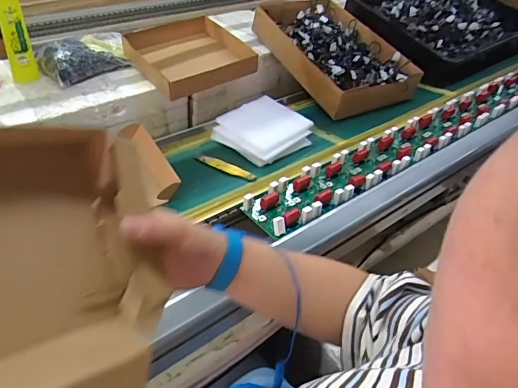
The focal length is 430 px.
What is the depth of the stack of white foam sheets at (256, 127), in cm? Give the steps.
Edge pixels: (211, 138), (313, 123)
Real size ≈ 19.1 cm
Size in the image = sqrt((313 - 211)^2 + (138 - 123)^2) = 103 px
Distance = focal length * real size / size in the image = 430 * 19.1 / 103 = 79.7 cm
